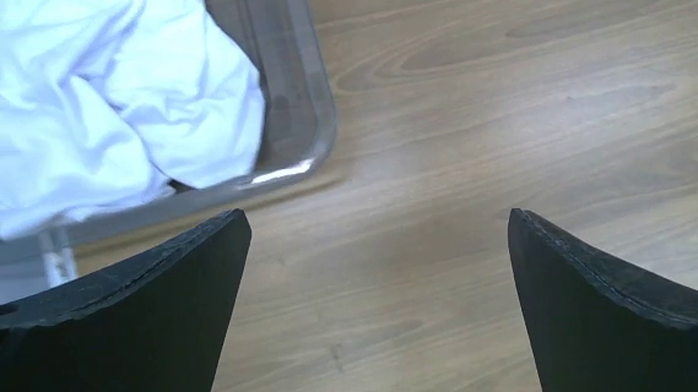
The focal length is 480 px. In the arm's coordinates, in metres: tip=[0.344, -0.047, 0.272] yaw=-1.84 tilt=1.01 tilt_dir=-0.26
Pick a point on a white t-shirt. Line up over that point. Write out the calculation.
White t-shirt: pixel (98, 49)
Going straight down, the gripper lands at: (397, 222)
Error right in the image ≈ -0.240 m
Error up in the image ≈ 0.142 m
Image right, in the arm's axes = (cos(yaw), sin(yaw)) = (cos(-1.84), sin(-1.84)) = (-0.266, -0.964)
Image up, in the arm's axes = (-sin(yaw), cos(yaw)) = (0.964, -0.266)
Move = error right * image right + error up * image up = -0.240 * (-0.266, -0.964) + 0.142 * (0.964, -0.266) = (0.201, 0.194) m
New position = tip + move = (0.344, -0.047) + (0.201, 0.194) = (0.545, 0.147) m
Length of the move = sqrt(0.201^2 + 0.194^2) = 0.279 m
Lined up before the move (within 0.02 m)? 0.279 >= 0.02, so no
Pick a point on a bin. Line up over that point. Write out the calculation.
Bin: pixel (301, 74)
Going straight down, the gripper lands at: (397, 222)
Error right in the image ≈ -0.064 m
Error up in the image ≈ 0.104 m
Image right, in the arm's axes = (cos(yaw), sin(yaw)) = (cos(-1.84), sin(-1.84)) = (-0.266, -0.964)
Image up, in the arm's axes = (-sin(yaw), cos(yaw)) = (0.964, -0.266)
Move = error right * image right + error up * image up = -0.064 * (-0.266, -0.964) + 0.104 * (0.964, -0.266) = (0.117, 0.034) m
New position = tip + move = (0.344, -0.047) + (0.117, 0.034) = (0.461, -0.013) m
Length of the move = sqrt(0.117^2 + 0.034^2) = 0.122 m
Lined up before the move (within 0.02 m)? 0.122 >= 0.02, so no
